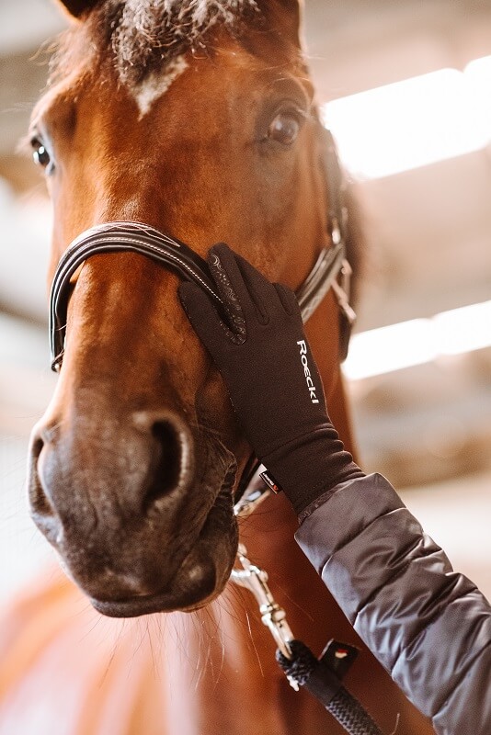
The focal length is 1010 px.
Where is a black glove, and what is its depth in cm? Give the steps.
Pixel: (269, 377)
Opposite edges: (212, 248), (323, 492)
Apparent size = √((323 − 212)² + (492 − 248)²) = 268 px
Real size ≈ 22.0 cm
Depth = focal length × real size / apparent size = 1010 × 22.0 / 268 = 82.9 cm
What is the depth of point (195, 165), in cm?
86.0
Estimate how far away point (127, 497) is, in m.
0.702
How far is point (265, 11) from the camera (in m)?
1.004
